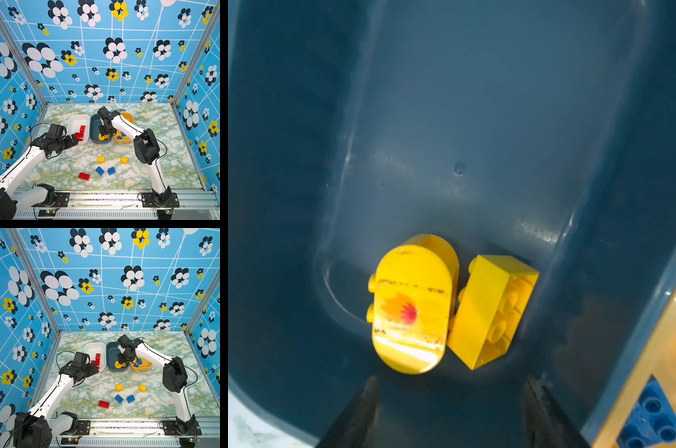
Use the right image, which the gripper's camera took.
Question: Is the yellow brick at pixel (494, 309) to the gripper's left or to its right?
Answer: Right

Question: From the wrist camera view, how far is the teal tub at pixel (459, 106) from the fingertips?
Answer: Approx. 12.6 cm

Question: Give the up/down error between the gripper's forward axis and the yellow brick at pixel (494, 309), measured in the wrist camera view.
Answer: Up by 0.5 cm

Question: how far is the yellow brick at pixel (494, 309) in front of gripper along the direction its pointing
Answer: Approx. 3.6 cm

